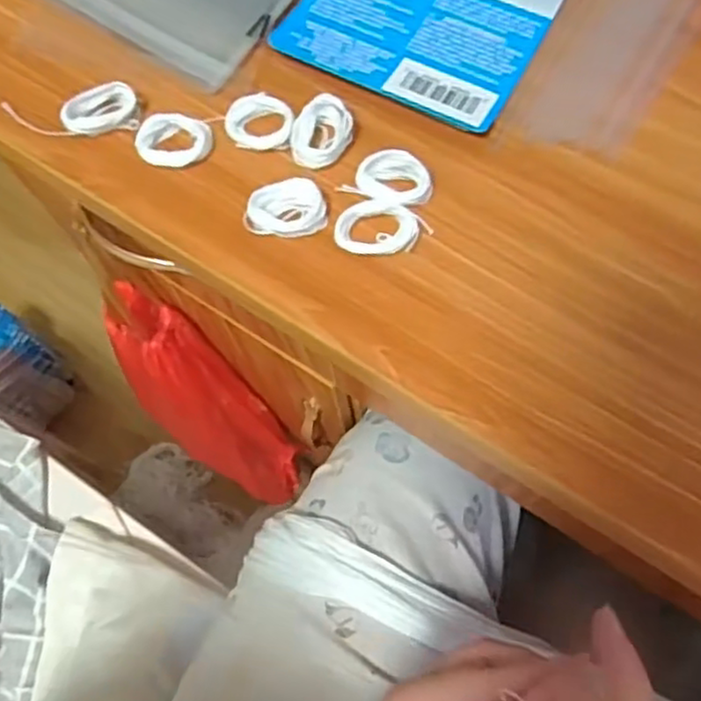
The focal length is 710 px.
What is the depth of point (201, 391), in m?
0.643
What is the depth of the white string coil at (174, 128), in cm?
33.3
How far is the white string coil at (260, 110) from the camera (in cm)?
33.2
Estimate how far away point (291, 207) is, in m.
0.309
